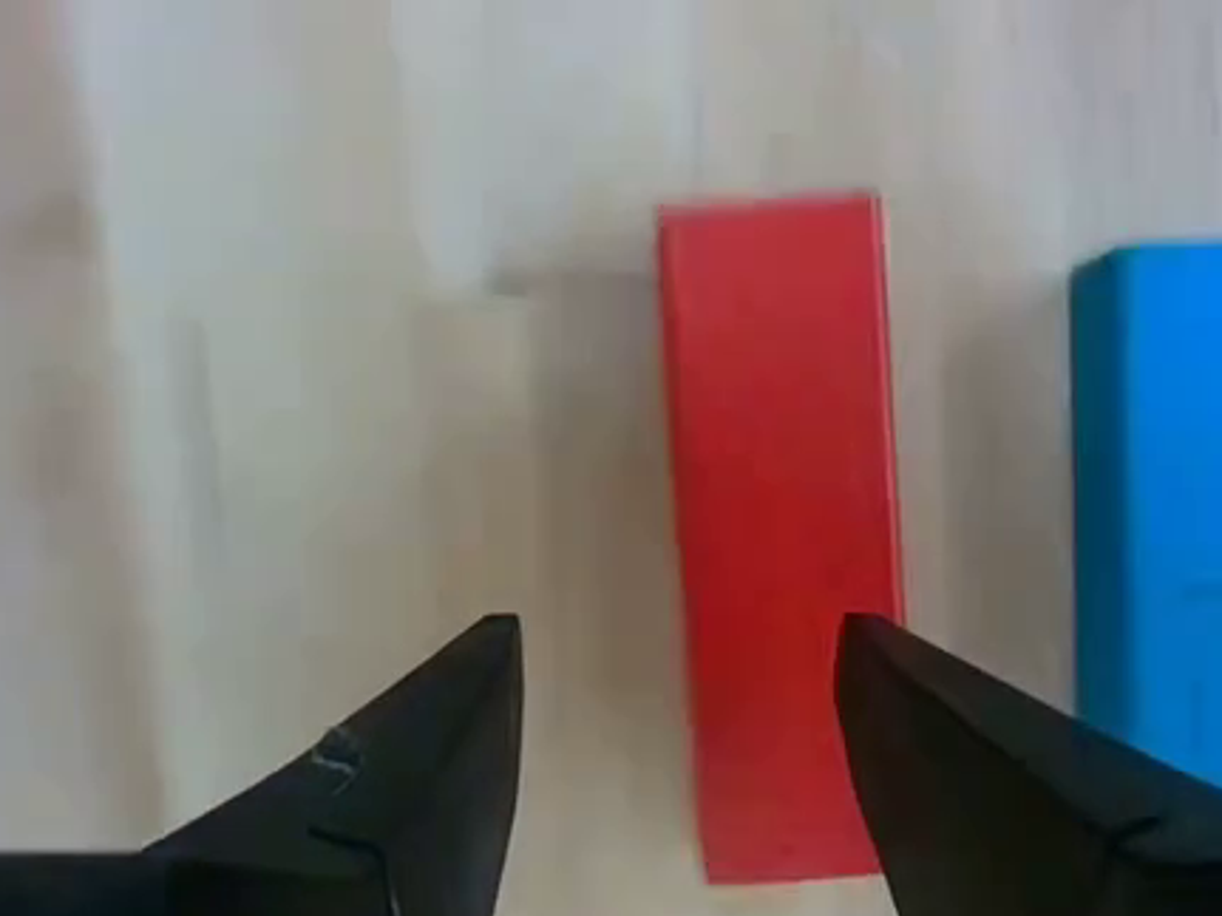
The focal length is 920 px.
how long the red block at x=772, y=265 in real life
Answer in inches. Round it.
3in.
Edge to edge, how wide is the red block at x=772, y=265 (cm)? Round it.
3cm.
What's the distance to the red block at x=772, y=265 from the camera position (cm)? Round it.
12cm.
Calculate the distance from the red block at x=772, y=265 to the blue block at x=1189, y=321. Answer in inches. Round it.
2in.
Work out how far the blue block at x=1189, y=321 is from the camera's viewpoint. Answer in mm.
120mm.
